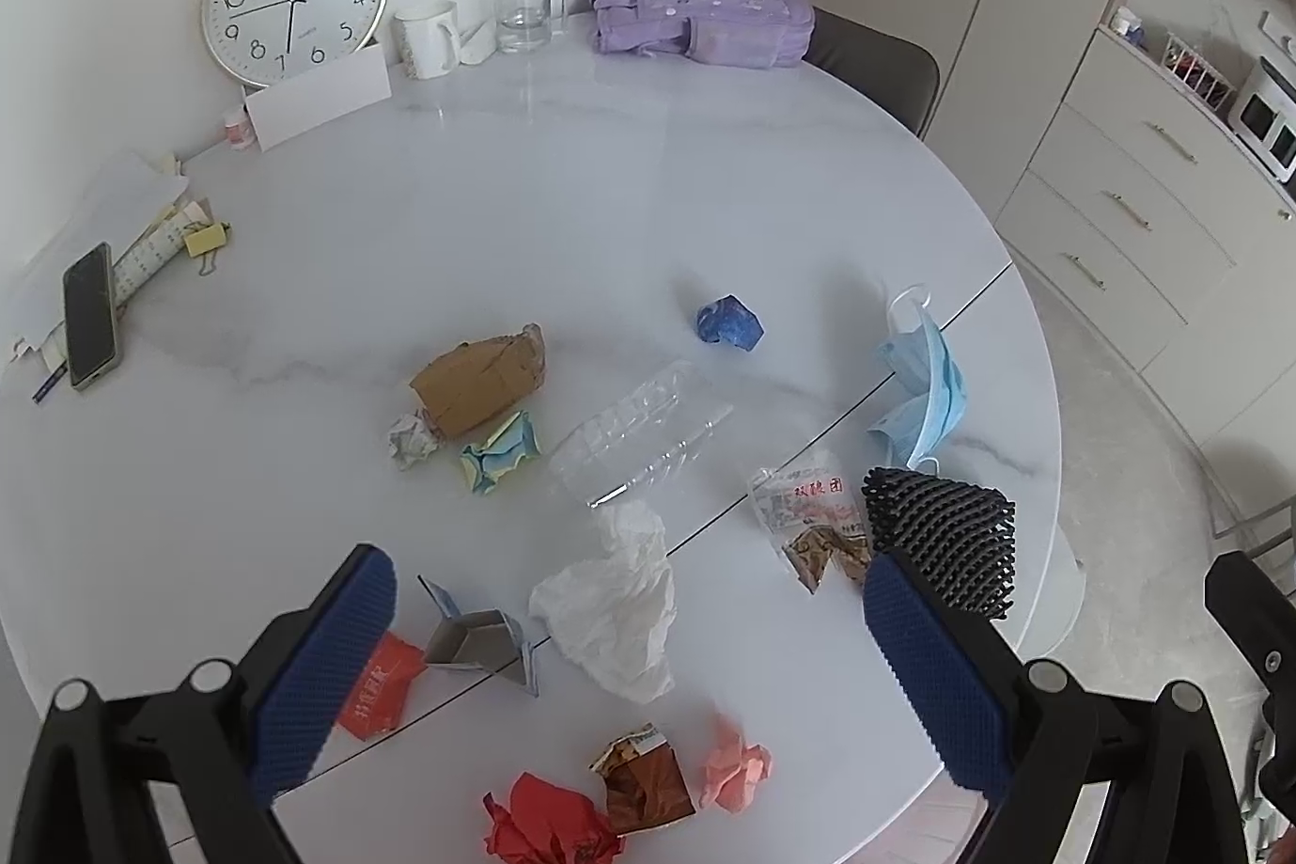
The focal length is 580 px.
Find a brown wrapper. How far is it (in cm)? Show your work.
Position in the image: (469, 384)
Opposite edges: (425, 410), (543, 344)
Size in pixels = sqrt((543 - 425)^2 + (410 - 344)^2) = 135 px
Real size: about 9.3 cm
Depth = focal length * real size / size in pixels = 580 * 9.3 / 135 = 40.0 cm
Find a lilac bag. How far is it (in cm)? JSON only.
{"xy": [704, 6], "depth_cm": 69.2}
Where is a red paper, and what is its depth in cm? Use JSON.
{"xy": [553, 833], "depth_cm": 23.9}
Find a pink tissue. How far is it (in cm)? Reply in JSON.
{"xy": [735, 765], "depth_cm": 27.0}
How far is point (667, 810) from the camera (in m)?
0.269
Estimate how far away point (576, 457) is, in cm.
39.8
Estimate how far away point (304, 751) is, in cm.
6.8
